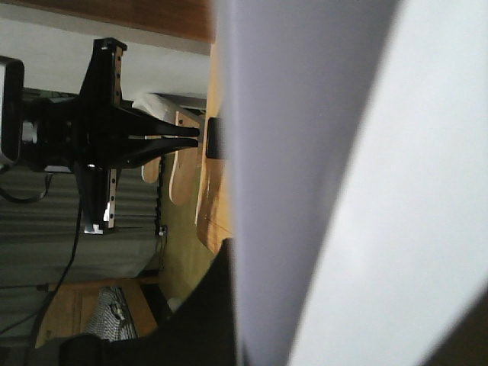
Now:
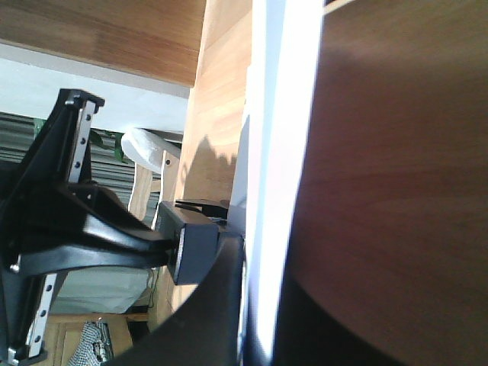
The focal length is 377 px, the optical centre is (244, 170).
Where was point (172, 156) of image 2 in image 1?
[185, 116]
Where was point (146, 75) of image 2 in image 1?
[173, 35]
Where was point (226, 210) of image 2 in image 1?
hidden
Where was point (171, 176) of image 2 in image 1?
hidden
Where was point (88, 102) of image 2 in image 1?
moved
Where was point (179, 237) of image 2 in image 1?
moved
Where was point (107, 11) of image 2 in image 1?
out of view
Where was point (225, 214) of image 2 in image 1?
hidden
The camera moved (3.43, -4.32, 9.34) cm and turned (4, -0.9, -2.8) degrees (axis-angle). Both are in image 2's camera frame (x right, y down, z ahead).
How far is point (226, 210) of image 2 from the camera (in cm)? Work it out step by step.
Same point in image 1: hidden, so can't triangulate
Depth ≈ 29.0 cm
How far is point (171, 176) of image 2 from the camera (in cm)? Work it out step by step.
Same point in image 1: hidden, so can't triangulate
Depth ≈ 87.6 cm
